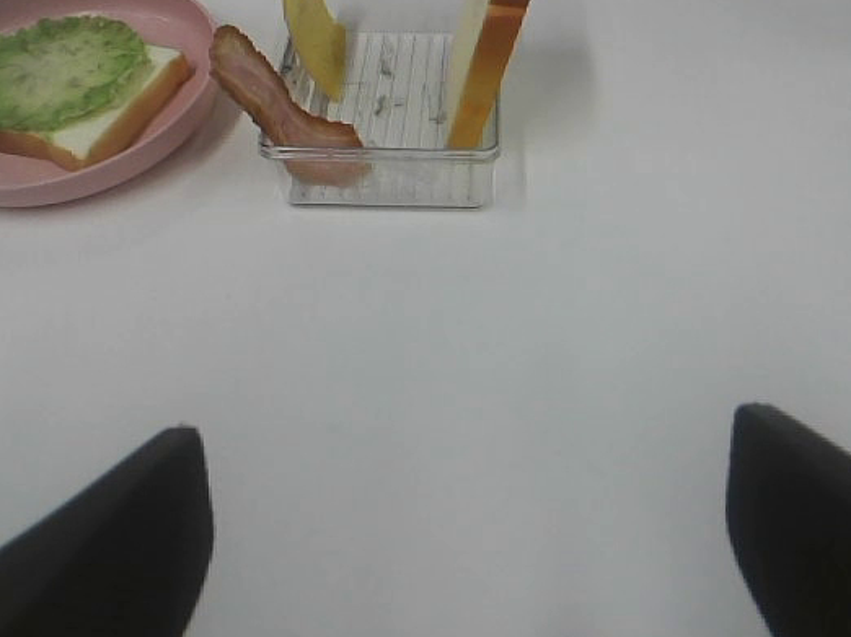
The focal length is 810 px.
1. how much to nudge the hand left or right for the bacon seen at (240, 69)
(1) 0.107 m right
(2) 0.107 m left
(2)
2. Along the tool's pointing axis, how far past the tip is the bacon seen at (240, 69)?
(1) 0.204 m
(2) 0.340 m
(2)
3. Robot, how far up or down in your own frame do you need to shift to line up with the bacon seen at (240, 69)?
0.013 m up
